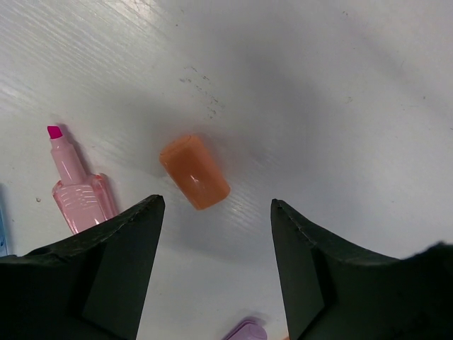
<question>How far must you still advance to be level with the orange marker seen at 186,159? In millimetres, please. Answer in a sentence.</question>
<answer>The approach-axis offset between the TCP and the orange marker seen at 186,159 is 13 mm.</answer>
<question>tool tip to the pink-capped bottle seen at 82,196, distance please
In millimetres, please. Answer in a sentence.</question>
<answer>The pink-capped bottle seen at 82,196 lies roughly 72 mm from the fingertips.</answer>
<question>lateral delta fingertips to the orange marker seen at 186,159
In millimetres, please. Answer in a sentence.</question>
<answer>Taken left-right from the claw, the orange marker seen at 186,159 is located 14 mm to the left.</answer>
